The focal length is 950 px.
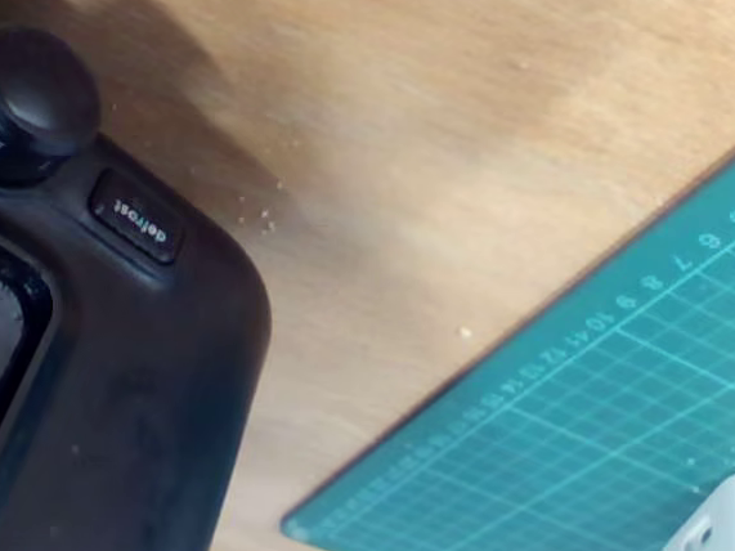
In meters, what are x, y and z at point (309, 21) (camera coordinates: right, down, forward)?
(-0.018, -0.078, 0.292)

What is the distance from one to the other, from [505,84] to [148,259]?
121 mm

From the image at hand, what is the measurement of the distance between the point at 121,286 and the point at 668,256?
189 millimetres

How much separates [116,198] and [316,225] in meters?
0.095

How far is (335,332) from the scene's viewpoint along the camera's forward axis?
0.415 meters

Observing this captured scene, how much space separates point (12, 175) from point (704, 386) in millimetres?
282

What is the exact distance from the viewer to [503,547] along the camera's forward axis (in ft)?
1.773

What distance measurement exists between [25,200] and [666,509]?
0.351 metres

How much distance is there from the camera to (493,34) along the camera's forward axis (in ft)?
0.925

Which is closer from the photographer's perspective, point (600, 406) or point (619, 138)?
point (619, 138)

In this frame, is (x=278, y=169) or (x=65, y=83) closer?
(x=65, y=83)

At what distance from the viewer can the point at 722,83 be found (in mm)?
279

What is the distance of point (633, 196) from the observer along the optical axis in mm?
322

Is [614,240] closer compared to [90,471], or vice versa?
[90,471]

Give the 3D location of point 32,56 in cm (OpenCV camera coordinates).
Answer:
(-8.6, -5.6, 25.2)

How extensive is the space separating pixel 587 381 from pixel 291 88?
18.6cm

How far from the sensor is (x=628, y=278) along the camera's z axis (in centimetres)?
35.1

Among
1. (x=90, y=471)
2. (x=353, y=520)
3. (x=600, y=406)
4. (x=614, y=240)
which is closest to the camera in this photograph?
(x=90, y=471)

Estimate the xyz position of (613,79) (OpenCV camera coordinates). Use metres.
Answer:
(0.075, -0.060, 0.286)

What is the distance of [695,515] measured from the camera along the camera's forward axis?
47.1 centimetres

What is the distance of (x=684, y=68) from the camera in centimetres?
27.8

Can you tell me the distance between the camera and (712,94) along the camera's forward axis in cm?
28.3

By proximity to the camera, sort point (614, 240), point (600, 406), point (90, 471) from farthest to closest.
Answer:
point (600, 406), point (614, 240), point (90, 471)
